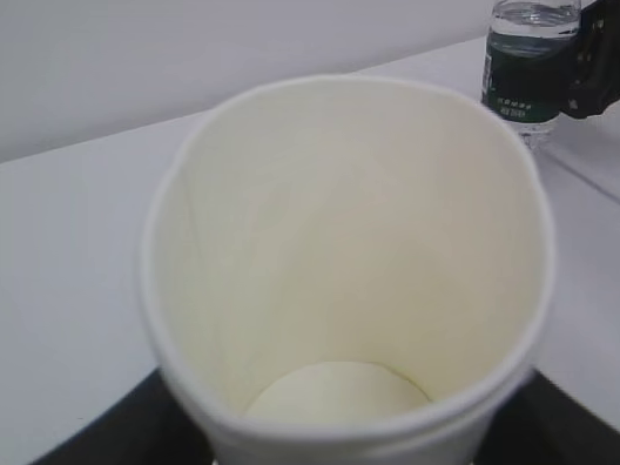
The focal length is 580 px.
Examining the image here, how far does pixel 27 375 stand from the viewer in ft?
1.05

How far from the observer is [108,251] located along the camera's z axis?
0.39 m

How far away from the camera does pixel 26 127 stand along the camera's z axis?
20.27 inches

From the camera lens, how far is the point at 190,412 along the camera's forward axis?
101 mm

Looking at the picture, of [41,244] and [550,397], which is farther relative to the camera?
[41,244]

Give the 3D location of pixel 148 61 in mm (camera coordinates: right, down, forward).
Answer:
(-143, -152, 522)

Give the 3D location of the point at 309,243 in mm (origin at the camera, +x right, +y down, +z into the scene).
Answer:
(0, 3, 144)

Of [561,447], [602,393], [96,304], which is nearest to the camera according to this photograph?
[561,447]

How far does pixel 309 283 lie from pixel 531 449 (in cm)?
7.6

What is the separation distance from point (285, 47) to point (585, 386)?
416 millimetres

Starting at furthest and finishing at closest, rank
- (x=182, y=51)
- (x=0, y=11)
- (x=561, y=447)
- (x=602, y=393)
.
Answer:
(x=182, y=51)
(x=0, y=11)
(x=602, y=393)
(x=561, y=447)

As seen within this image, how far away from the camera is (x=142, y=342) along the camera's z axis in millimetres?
331

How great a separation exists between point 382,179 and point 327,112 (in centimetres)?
2.1

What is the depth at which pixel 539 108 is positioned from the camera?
0.43m

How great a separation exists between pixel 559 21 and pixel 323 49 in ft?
0.82

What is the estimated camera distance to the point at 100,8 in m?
0.48

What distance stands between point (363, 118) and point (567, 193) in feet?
1.08

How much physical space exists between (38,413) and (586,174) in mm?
387

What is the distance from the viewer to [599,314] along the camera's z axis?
0.32 meters

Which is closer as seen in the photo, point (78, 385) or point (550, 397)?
point (550, 397)

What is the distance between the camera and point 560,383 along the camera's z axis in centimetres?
28.8

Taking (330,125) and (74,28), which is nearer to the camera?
(330,125)

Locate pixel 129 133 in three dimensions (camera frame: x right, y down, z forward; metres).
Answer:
(-0.158, -0.087, 0.515)
